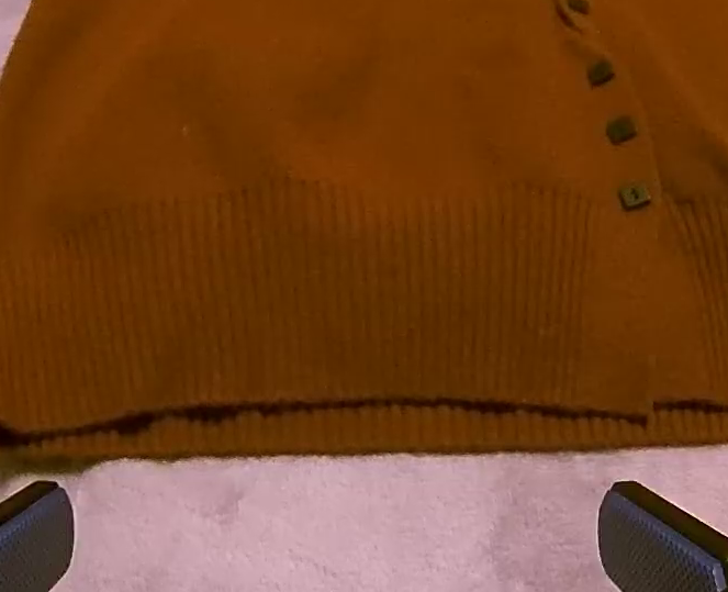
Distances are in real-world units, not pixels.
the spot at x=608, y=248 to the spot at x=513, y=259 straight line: 0.032 m
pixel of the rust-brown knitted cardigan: x=351, y=92
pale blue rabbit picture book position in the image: No pale blue rabbit picture book in view
